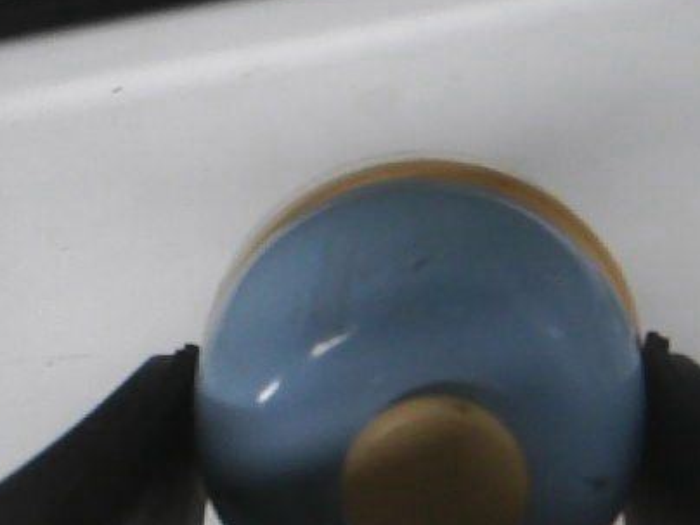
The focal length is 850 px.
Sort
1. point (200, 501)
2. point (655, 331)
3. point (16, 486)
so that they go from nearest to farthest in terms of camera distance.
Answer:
1. point (16, 486)
2. point (200, 501)
3. point (655, 331)

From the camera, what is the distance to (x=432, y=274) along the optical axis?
0.095 metres

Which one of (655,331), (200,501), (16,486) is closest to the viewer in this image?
(16,486)

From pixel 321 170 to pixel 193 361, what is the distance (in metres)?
0.140

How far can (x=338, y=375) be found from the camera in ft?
0.309

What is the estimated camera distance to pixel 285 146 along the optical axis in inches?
9.94

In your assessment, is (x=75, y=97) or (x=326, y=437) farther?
(x=75, y=97)

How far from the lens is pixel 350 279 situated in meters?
0.096

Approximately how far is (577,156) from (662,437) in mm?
157

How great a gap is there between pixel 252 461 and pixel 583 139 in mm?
179

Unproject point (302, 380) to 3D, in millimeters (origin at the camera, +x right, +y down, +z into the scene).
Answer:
(-5, 13, 95)

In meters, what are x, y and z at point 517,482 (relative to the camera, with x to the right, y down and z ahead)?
(0.018, 0.024, 0.094)

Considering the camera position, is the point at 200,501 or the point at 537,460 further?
the point at 200,501

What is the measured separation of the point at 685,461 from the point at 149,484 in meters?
0.060

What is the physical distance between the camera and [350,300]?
95 mm

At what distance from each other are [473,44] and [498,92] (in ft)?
0.054

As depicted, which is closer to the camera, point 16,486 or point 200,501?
point 16,486

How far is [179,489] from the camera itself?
0.359 ft

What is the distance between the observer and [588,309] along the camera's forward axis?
0.326 feet

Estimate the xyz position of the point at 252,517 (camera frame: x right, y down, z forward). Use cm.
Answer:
(-1.1, 3.0, 10.3)

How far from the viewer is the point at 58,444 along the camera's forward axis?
0.095 meters

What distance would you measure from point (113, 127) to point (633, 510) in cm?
19.1

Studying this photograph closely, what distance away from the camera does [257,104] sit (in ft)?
0.830
